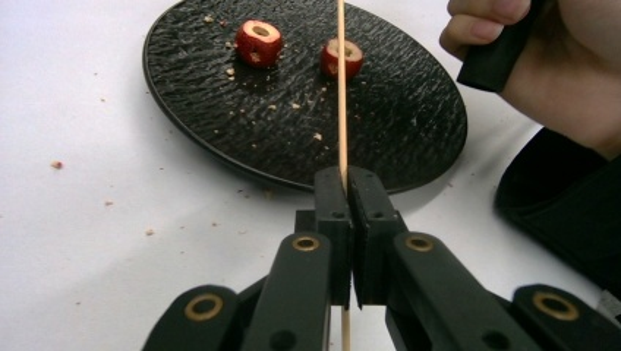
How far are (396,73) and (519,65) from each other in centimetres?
9.2

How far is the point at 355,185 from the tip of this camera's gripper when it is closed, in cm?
2.0

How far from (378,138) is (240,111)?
3.26 inches

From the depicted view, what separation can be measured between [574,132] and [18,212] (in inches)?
10.02

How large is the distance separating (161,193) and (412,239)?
4.80 inches

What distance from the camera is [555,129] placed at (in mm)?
161

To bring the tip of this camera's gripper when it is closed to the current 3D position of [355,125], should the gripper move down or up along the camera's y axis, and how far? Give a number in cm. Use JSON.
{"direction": "up", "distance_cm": 3.9}

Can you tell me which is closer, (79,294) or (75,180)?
(79,294)

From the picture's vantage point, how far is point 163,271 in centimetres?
12.9

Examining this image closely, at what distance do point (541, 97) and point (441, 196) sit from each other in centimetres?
7.2

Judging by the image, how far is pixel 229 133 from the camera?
0.16 m

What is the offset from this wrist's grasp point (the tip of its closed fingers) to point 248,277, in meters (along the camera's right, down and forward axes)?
(-0.036, 0.036, 0.022)

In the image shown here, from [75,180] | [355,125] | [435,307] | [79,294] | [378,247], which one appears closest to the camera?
[435,307]

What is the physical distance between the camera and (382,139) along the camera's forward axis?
0.635 feet

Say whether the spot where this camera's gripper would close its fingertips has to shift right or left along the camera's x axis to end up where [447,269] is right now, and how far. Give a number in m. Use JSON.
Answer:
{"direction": "right", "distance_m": 0.017}

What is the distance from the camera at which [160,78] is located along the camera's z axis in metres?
0.17

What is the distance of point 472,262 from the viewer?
168 mm

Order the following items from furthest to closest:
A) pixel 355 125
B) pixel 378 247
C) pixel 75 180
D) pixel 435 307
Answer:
pixel 355 125
pixel 75 180
pixel 378 247
pixel 435 307

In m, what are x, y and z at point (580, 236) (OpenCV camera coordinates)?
(0.143, 0.032, 0.167)

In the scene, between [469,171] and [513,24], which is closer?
[513,24]

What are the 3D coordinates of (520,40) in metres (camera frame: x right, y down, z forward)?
(0.103, -0.067, 0.155)

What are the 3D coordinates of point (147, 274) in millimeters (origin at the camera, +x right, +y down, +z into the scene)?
(-66, 39, 127)

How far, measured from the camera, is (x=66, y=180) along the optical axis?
0.14 meters

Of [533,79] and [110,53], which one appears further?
[110,53]

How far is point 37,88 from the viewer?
0.17 m

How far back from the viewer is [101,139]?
16.0 cm

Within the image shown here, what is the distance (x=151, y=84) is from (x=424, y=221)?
161 mm
